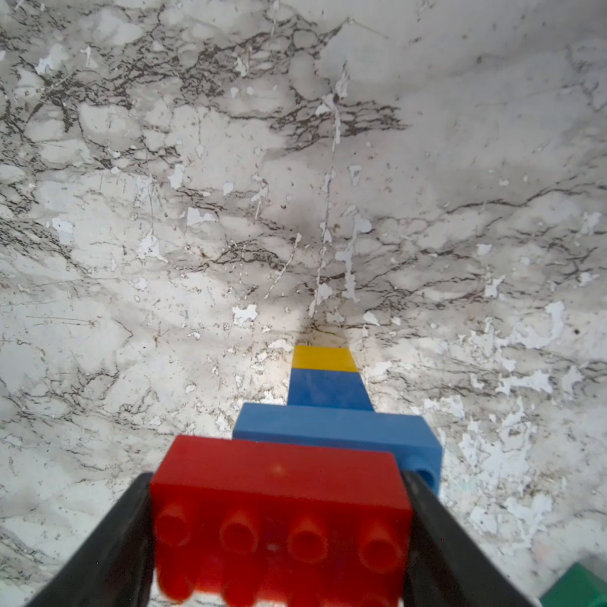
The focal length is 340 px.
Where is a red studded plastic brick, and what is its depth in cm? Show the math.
Position in the image: (283, 523)
Endpoints: (153, 517), (408, 536)
Size in pixels = √((408 - 153)² + (536 - 517)²) = 256 px
Actual size ≈ 5.7 cm
Distance = focal length × actual size / size in pixels = 340 × 5.7 / 256 = 7.6 cm
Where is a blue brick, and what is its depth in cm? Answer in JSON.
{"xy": [415, 445], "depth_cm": 9.8}
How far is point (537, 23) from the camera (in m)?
0.16
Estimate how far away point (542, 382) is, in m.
0.18
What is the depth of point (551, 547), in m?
0.19
